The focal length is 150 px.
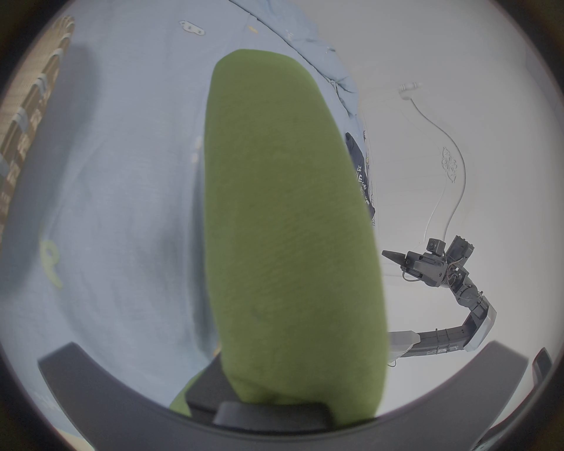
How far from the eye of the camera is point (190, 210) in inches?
5.77

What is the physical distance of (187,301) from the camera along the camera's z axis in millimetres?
137

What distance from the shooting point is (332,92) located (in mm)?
542

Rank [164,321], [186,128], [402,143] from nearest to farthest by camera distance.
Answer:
[164,321]
[186,128]
[402,143]

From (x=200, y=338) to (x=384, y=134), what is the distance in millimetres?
1338

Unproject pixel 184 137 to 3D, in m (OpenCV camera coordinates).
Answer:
(-0.109, -0.098, 0.136)

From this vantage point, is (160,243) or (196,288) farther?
(196,288)

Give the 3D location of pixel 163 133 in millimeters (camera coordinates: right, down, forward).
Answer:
(-125, -97, 118)

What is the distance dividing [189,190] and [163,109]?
100mm

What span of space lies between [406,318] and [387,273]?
0.356 metres

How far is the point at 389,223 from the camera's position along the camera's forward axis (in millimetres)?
841

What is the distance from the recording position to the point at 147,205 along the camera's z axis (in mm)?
113

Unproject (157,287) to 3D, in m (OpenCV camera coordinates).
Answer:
(-0.123, 0.061, 0.116)

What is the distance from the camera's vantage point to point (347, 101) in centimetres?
62.4

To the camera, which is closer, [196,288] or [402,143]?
[196,288]

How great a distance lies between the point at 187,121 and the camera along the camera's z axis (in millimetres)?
136

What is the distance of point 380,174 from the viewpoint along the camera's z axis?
878 mm

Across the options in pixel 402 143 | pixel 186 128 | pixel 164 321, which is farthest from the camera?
pixel 402 143

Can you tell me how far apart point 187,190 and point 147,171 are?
0.150ft

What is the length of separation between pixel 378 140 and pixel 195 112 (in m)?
1.188

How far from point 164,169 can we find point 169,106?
0.260 ft

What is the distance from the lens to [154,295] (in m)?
0.112
